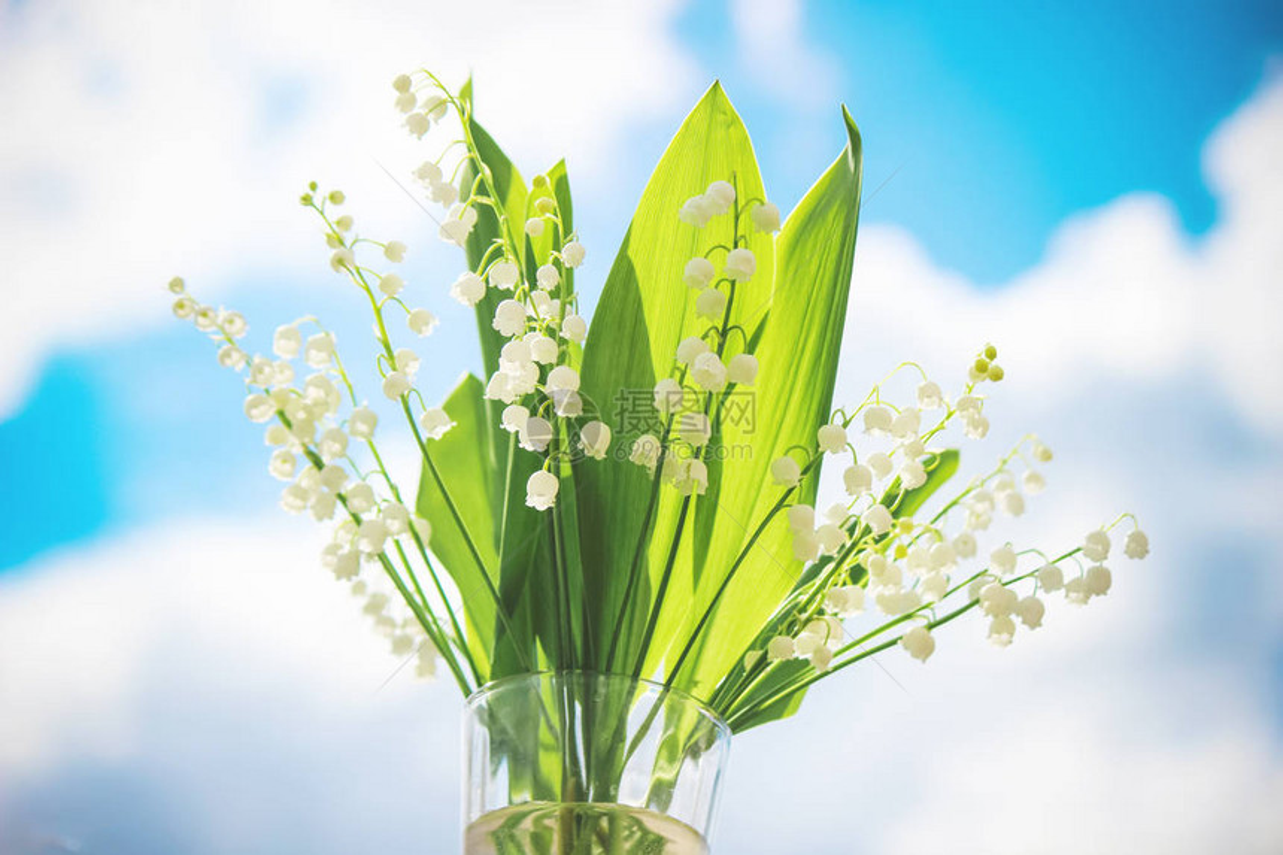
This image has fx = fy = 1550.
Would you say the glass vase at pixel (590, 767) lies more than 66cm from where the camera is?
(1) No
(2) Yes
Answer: 1
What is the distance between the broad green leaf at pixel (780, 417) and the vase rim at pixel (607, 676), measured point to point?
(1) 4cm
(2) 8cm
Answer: 2
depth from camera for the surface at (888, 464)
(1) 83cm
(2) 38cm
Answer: 2
